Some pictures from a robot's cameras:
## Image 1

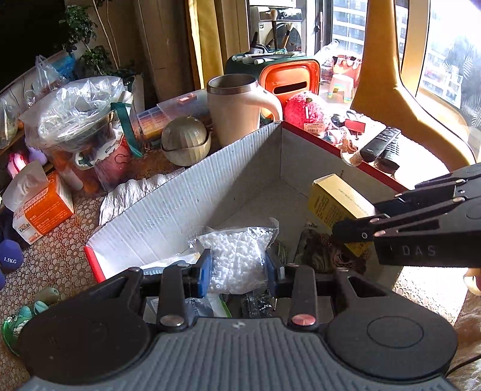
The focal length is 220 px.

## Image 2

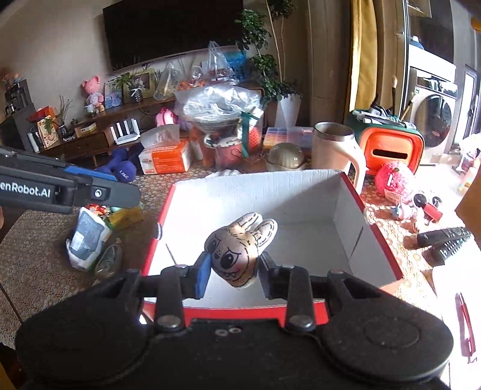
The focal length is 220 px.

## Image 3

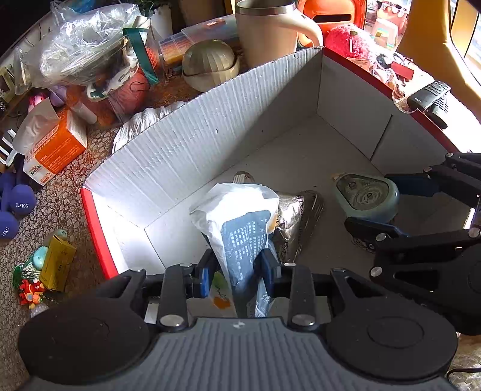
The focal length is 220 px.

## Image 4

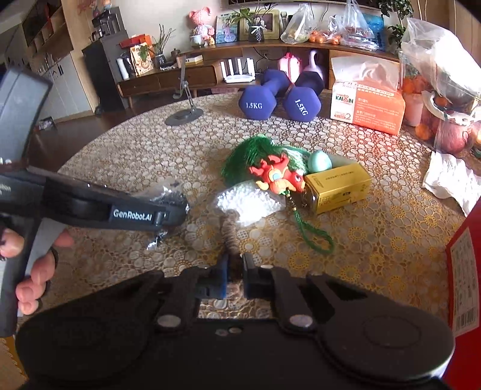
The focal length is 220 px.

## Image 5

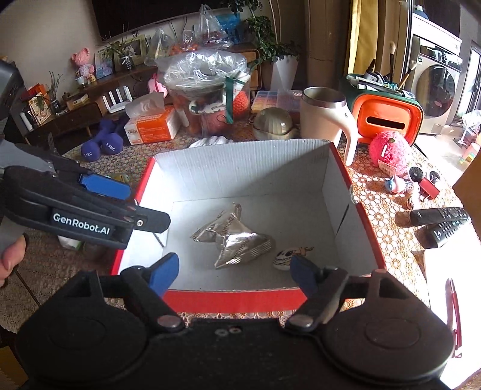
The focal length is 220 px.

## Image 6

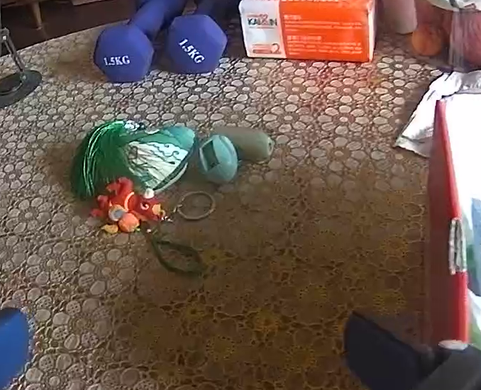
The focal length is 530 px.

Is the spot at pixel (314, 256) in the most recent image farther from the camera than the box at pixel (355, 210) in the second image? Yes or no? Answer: yes
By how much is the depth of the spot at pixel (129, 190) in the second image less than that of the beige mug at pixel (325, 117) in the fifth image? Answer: 21.3 centimeters
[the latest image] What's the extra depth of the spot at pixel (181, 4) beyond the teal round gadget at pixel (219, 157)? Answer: 21.9 centimeters
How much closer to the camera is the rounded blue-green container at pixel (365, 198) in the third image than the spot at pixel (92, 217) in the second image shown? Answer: 21.4 centimeters
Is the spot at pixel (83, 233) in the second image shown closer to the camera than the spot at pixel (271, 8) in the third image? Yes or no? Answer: no
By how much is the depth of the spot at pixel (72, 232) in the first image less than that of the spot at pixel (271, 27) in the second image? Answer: 95.8 centimeters
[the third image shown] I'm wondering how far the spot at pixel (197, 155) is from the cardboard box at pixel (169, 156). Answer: 3.1 centimeters
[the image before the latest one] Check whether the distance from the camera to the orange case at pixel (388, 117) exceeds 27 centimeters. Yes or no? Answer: yes
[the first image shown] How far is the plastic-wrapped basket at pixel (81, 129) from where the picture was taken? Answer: 27.3 centimeters
